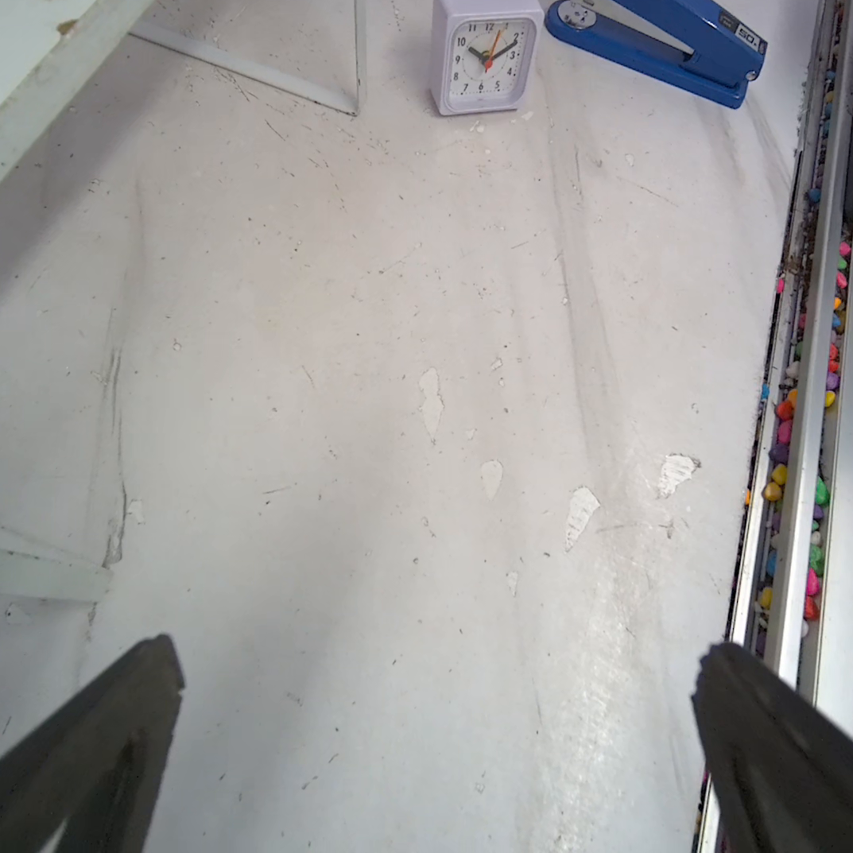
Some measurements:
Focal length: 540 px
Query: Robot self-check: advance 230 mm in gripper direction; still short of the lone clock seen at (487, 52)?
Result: Yes.
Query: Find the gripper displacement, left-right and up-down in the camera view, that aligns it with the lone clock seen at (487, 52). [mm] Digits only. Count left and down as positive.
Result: [-25, -102]
